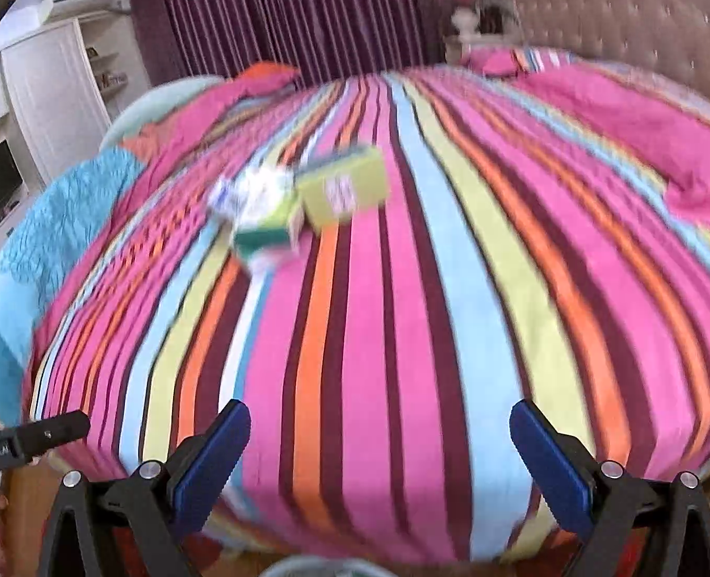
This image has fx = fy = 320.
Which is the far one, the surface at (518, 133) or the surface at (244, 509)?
The surface at (518, 133).
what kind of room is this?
a bedroom
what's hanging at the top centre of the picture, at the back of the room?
dark purple striped curtains
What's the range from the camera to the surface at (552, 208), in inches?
9.9 in.
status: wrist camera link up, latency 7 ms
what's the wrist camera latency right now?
The wrist camera latency is 7 ms.
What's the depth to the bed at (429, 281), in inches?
8.7 in.
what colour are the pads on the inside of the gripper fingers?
dark blue
